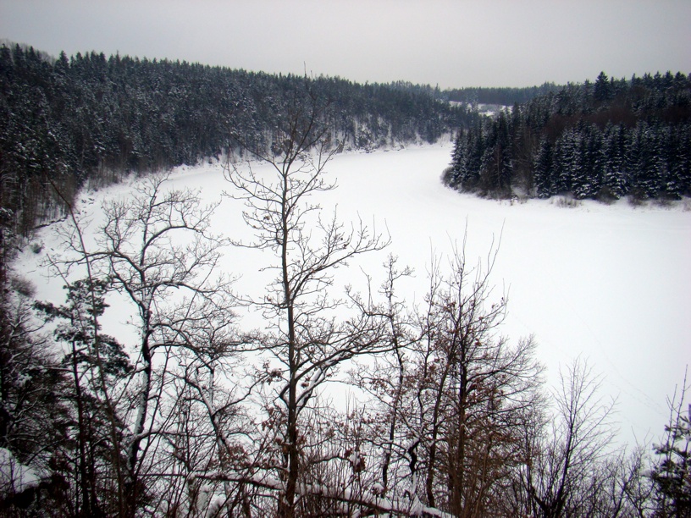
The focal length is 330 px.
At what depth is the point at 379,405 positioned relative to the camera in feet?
38.9

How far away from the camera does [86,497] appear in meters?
2.33

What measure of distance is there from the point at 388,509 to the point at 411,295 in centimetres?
2021

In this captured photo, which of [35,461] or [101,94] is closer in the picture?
[35,461]

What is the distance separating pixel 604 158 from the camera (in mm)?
41250

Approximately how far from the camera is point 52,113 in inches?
2101

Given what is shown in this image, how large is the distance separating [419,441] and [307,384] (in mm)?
2721

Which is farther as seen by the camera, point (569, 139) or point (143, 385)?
point (569, 139)

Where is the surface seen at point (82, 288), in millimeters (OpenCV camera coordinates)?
(-6484, 720, 8039)

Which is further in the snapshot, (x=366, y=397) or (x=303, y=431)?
(x=366, y=397)

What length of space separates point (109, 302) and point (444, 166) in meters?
68.9

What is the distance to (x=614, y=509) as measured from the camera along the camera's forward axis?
7.03 m

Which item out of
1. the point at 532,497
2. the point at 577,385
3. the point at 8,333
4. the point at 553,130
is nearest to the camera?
the point at 532,497

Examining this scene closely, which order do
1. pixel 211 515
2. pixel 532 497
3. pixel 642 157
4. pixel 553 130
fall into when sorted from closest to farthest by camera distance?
pixel 211 515
pixel 532 497
pixel 642 157
pixel 553 130

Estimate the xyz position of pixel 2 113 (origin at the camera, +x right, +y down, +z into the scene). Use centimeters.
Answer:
(-4311, -1828, 4103)

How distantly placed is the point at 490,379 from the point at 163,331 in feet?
31.5

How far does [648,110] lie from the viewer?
169 ft

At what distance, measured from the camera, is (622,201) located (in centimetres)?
3931

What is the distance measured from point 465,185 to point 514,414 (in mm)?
49358

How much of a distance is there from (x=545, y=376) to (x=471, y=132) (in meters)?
52.6

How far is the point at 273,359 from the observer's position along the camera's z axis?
17.4m

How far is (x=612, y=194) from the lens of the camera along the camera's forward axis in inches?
1564

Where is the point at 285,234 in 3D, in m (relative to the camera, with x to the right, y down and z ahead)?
(-1.22, -0.49, 6.68)
